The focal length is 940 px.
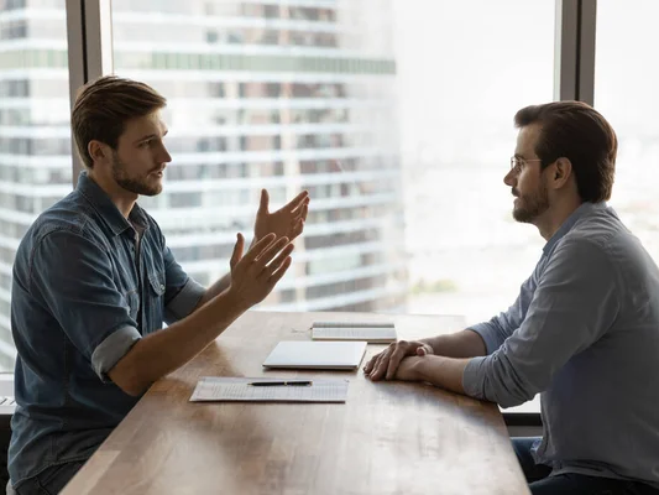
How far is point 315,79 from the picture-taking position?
315 cm

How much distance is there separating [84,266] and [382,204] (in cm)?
138

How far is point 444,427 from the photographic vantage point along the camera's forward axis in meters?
1.72

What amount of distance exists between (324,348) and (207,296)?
49 cm

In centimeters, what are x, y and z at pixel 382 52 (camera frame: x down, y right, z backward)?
(-65, 18, -311)

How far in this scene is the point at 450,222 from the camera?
3185 millimetres

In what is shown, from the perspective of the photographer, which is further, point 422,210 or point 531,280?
point 422,210

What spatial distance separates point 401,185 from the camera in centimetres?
318

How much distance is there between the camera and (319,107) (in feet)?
10.4

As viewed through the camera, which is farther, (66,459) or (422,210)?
(422,210)

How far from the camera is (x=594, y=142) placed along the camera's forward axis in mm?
2025

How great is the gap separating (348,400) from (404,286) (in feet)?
4.49

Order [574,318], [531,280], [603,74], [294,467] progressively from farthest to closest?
[603,74] > [531,280] > [574,318] > [294,467]

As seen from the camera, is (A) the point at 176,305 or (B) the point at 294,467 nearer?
(B) the point at 294,467

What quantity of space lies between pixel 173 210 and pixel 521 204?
147 cm

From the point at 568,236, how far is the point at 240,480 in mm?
868

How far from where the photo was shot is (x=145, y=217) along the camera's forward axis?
2486 mm

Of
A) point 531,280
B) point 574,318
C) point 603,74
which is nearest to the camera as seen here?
point 574,318

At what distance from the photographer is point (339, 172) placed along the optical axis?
3195 mm

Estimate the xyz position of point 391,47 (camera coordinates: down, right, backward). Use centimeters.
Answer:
(-66, 20, -311)

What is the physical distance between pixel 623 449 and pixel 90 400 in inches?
45.5

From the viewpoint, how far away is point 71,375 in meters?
2.12

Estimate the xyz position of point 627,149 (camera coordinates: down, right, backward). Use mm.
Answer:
(-324, 982, -3083)
